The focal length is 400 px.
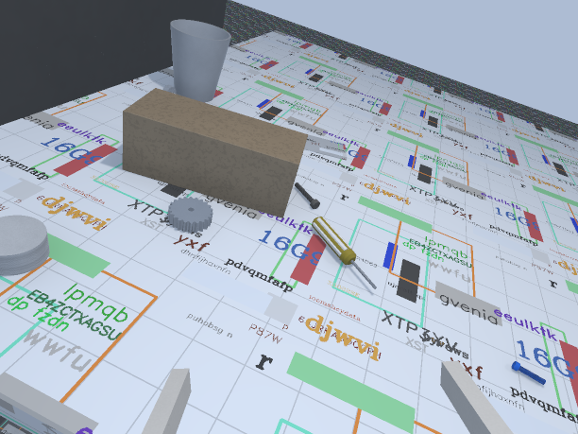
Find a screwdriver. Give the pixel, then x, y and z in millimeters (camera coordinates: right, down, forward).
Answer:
(337, 244), at (50, 28, 414)

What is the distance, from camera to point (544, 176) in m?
0.762

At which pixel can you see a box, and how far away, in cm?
(212,150), 41.5 cm

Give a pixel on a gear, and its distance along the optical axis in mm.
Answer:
(190,215), 395 mm

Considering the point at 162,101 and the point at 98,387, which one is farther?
the point at 162,101

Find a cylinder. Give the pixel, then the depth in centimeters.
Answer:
[16, 245], 30.4 centimeters

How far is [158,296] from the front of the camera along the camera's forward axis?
325mm

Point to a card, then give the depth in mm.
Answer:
[326, 147], 622 mm

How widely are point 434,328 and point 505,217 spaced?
300 millimetres

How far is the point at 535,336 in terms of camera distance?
40.1 cm

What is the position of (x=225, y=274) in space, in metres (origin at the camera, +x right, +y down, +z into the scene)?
(-0.058, 0.052, 0.362)

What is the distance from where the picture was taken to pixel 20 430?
0.834m

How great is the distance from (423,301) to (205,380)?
9.01 inches

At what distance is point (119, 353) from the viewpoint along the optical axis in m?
0.280

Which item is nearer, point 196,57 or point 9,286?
point 9,286

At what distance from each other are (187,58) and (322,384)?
1.601 ft

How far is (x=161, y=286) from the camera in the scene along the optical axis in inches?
13.17

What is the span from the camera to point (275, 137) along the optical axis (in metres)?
0.442

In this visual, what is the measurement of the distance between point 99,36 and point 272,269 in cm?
65.0

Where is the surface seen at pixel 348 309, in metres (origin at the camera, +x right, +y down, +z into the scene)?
(0.055, 0.084, 0.366)

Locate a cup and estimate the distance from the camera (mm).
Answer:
(197, 58), 584 mm

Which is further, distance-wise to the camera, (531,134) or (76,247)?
(531,134)

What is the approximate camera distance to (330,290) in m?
0.379
